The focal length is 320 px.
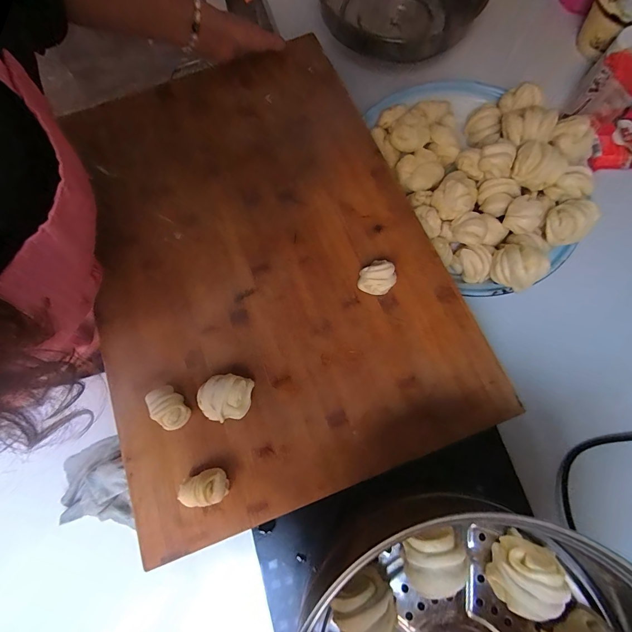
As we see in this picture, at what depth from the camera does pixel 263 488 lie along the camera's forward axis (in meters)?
0.32

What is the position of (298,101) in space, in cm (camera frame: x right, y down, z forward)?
(-2.5, -30.2, 45.6)

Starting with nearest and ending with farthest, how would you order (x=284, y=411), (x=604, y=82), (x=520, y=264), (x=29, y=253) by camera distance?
(x=29, y=253)
(x=284, y=411)
(x=520, y=264)
(x=604, y=82)

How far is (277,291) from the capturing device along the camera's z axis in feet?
1.25

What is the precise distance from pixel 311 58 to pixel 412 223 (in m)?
0.30

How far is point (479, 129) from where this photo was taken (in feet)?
1.58

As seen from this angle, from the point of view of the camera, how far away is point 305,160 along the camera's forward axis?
0.43 meters

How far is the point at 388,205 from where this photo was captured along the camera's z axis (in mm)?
402

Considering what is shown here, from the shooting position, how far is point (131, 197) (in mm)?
428

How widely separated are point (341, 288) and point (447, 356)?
0.456 ft

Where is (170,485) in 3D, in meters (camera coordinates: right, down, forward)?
(-0.147, 0.171, 0.327)

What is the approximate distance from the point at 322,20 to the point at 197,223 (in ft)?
1.24

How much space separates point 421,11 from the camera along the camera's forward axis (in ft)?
1.76

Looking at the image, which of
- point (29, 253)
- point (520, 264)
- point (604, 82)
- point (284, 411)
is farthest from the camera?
point (604, 82)

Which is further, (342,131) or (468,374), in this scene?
(342,131)

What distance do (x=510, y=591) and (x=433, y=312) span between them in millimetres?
241

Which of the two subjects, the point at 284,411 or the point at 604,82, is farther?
the point at 604,82

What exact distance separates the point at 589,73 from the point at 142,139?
0.67 m

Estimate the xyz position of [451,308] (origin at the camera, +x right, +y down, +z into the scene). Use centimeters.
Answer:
(15.2, -0.8, 36.5)

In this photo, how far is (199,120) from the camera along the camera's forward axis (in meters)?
0.47

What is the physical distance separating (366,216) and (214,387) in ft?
0.88

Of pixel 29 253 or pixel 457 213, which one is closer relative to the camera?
pixel 29 253

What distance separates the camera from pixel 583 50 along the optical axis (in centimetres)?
54.4
